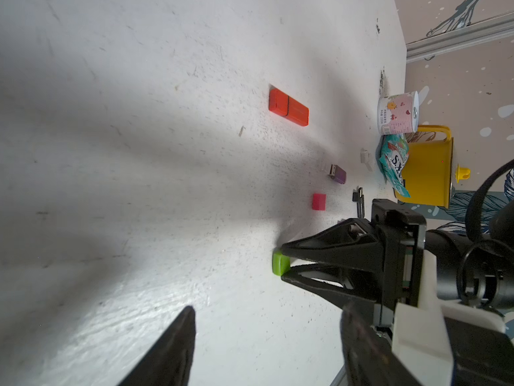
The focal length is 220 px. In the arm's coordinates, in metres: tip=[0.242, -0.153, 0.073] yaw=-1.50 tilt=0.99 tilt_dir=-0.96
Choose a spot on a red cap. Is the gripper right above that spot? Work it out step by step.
Red cap: pixel (318, 201)
Going straight down, the gripper lands at: (186, 278)
Error right in the image ≈ 0.157 m
Error up in the image ≈ 0.033 m
Image right, in the arm's axes = (cos(yaw), sin(yaw)) = (cos(-1.50), sin(-1.50)) = (0.071, -0.997)
Image up, in the arm's axes = (-sin(yaw), cos(yaw)) = (0.997, 0.071)
Move = error right · image right + error up · image up = 0.157 · (0.071, -0.997) + 0.033 · (0.997, 0.071) = (0.044, -0.154) m
Goal = tip + move = (0.242, -0.153) + (0.044, -0.154) = (0.286, -0.307) m
Distance to move = √(0.044² + (-0.154)²) = 0.160 m
Lined up (within 0.02 m)? 0.160 ≥ 0.02, so no
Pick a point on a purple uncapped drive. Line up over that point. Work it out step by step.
Purple uncapped drive: pixel (338, 173)
Going straight down, the gripper lands at: (186, 278)
Error right in the image ≈ 0.213 m
Error up in the image ≈ 0.063 m
Image right, in the arm's axes = (cos(yaw), sin(yaw)) = (cos(-1.50), sin(-1.50)) = (0.071, -0.997)
Image up, in the arm's axes = (-sin(yaw), cos(yaw)) = (0.997, 0.071)
Move = error right · image right + error up · image up = 0.213 · (0.071, -0.997) + 0.063 · (0.997, 0.071) = (0.078, -0.208) m
Goal = tip + move = (0.242, -0.153) + (0.078, -0.208) = (0.320, -0.361) m
Distance to move = √(0.078² + (-0.208)²) = 0.222 m
Lined up already (within 0.02 m)? 0.222 ≥ 0.02, so no
